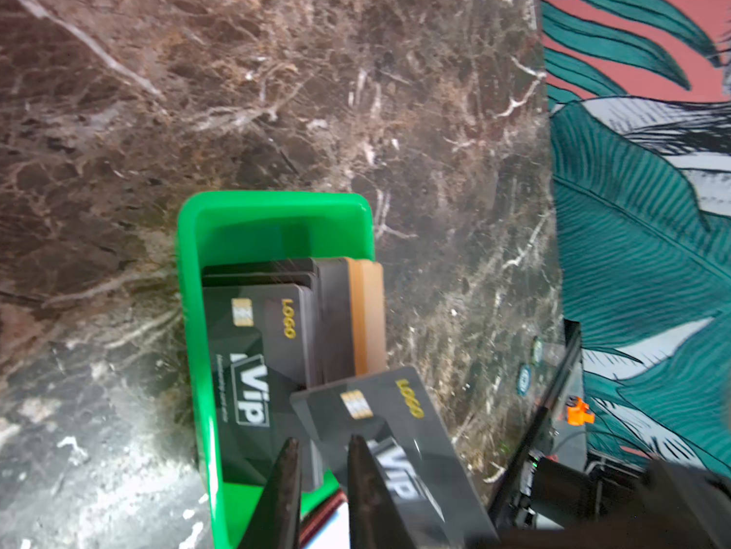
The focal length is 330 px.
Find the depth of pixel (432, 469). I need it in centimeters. 13.1 centimeters.
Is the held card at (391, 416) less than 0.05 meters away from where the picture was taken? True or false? False.
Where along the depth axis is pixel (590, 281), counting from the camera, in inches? 24.6 inches.
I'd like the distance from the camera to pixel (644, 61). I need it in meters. 0.481 meters.
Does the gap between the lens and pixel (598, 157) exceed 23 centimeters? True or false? True.
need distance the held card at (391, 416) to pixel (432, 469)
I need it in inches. 1.1 inches.
